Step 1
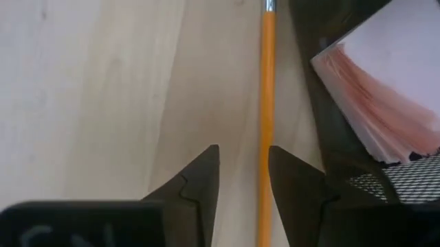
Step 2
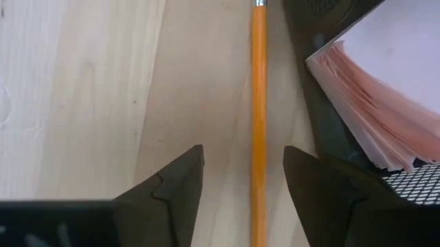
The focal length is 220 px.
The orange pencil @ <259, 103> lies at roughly 117 millimetres from the camera.
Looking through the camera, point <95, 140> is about 113 millimetres away.
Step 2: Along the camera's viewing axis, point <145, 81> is 112 millimetres out.
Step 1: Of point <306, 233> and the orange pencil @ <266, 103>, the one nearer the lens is point <306, 233>.
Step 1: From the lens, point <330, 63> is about 121 millimetres away.
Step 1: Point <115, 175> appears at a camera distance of 129 millimetres.
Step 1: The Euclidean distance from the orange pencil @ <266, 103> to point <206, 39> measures 50 millimetres.
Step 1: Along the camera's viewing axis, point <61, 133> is 125 millimetres out.
